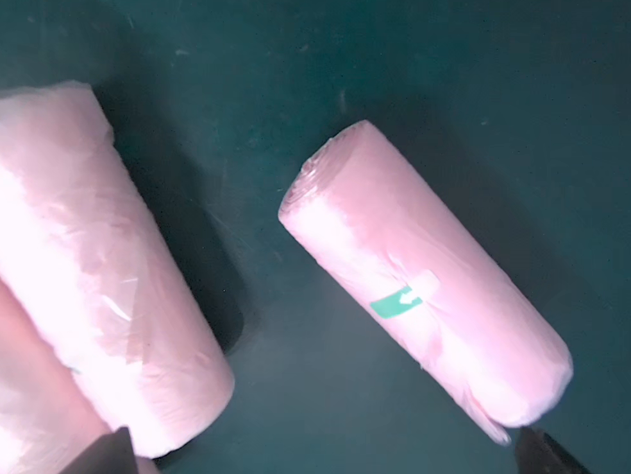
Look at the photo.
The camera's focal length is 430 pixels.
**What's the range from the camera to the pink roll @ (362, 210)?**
159 millimeters.

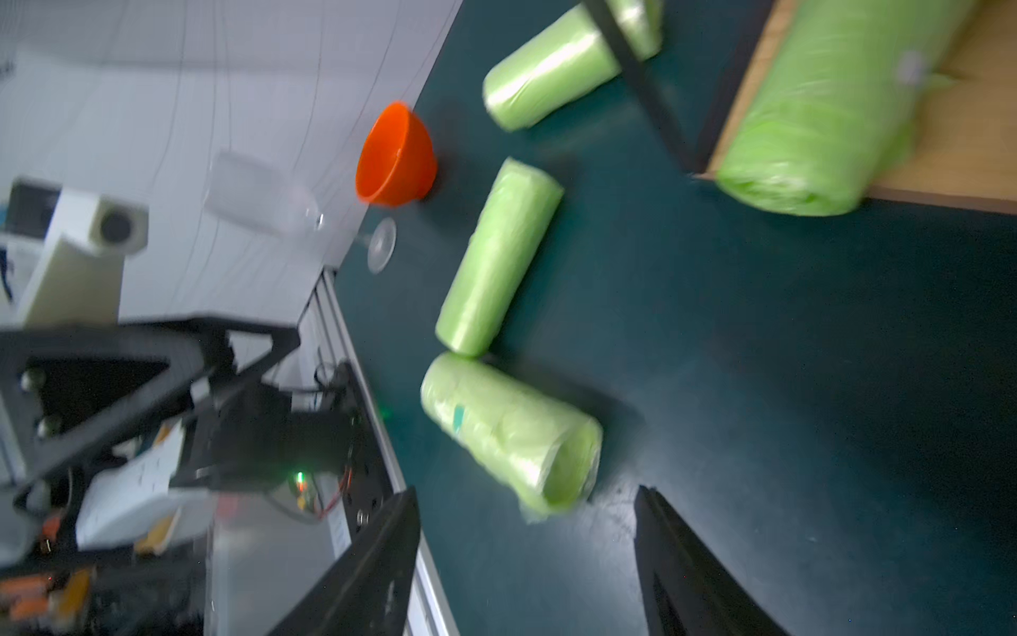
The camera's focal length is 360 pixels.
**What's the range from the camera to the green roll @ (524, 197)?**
253 millimeters.

